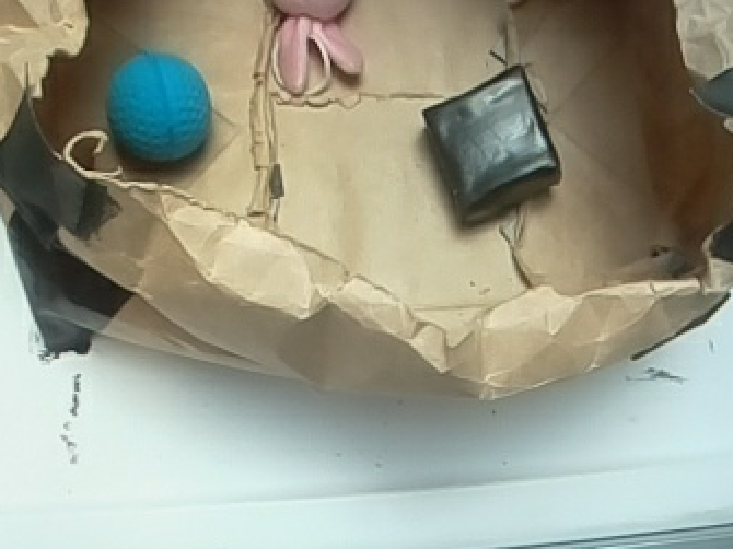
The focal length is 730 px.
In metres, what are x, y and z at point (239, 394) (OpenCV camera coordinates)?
(-0.050, 0.047, 0.284)

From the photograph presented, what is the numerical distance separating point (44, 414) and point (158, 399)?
4.8cm

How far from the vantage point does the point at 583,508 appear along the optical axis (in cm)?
28.3

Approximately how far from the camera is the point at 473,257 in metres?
0.30

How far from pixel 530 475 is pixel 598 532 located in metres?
0.04

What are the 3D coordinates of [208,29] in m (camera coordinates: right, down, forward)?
(-0.067, -0.105, 0.316)

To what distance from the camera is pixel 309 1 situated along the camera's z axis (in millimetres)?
303

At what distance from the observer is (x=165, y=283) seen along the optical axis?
0.19 meters

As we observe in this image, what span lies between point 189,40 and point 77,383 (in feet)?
0.50

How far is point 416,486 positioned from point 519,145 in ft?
0.45

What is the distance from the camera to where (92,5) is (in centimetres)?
31.4

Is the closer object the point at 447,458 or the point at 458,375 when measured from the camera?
the point at 458,375

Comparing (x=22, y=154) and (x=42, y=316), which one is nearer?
(x=22, y=154)

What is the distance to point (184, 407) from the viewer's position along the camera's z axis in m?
0.28

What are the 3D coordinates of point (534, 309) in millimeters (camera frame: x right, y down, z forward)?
(45, 9, 200)

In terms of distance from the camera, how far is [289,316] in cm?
18.5

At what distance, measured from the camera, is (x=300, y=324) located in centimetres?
18.9

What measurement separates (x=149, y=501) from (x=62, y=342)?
7.4 centimetres

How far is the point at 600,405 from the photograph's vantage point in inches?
11.51

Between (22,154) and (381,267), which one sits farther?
(381,267)

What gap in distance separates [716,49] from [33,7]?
0.19 m
